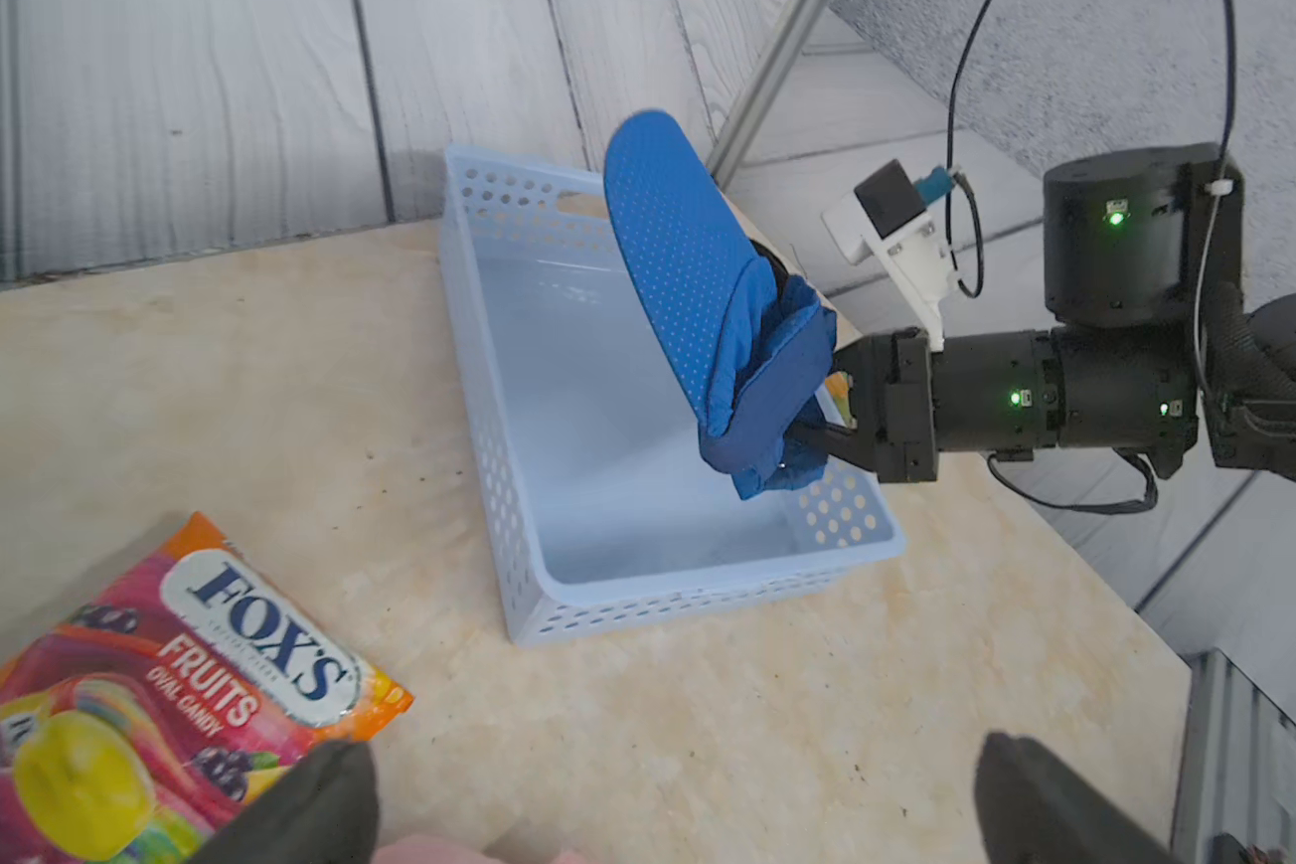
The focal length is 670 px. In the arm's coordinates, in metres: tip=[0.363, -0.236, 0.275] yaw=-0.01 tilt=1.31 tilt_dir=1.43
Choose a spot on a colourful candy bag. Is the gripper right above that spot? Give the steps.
Colourful candy bag: pixel (21, 817)
Where the gripper would land: below the picture
Error right in the picture ≈ -0.134 m
Error up in the picture ≈ 0.034 m
Picture right, in the arm's axes = (cos(yaw), sin(yaw)) = (cos(-0.01), sin(-0.01)) = (1.000, -0.010)
Picture up, in the arm's axes = (-sin(yaw), cos(yaw)) = (0.010, 1.000)
Move = error right × picture right + error up × picture up = -0.134 × (1.000, -0.010) + 0.034 × (0.010, 1.000) = (-0.134, 0.035) m
Target = tip + move = (0.363, -0.236) + (-0.134, 0.035) = (0.229, -0.201) m
Length of the move = √((-0.134)² + 0.035²) = 0.138 m
Lined up (within 0.02 m)? 0.138 ≥ 0.02, so no
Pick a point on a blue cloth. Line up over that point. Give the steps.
Blue cloth: pixel (743, 332)
Where the gripper would land: below the picture
Error right in the picture ≈ 0.063 m
Error up in the picture ≈ 0.176 m
Picture right, in the arm's axes = (cos(yaw), sin(yaw)) = (cos(-0.01), sin(-0.01)) = (1.000, -0.010)
Picture up, in the arm's axes = (-sin(yaw), cos(yaw)) = (0.010, 1.000)
Move = error right × picture right + error up × picture up = 0.063 × (1.000, -0.010) + 0.176 × (0.010, 1.000) = (0.065, 0.175) m
Target = tip + move = (0.363, -0.236) + (0.065, 0.175) = (0.428, -0.061) m
Length of the move = √(0.065² + 0.175²) = 0.187 m
Lined up before moving (within 0.02 m)? 0.187 ≥ 0.02, so no
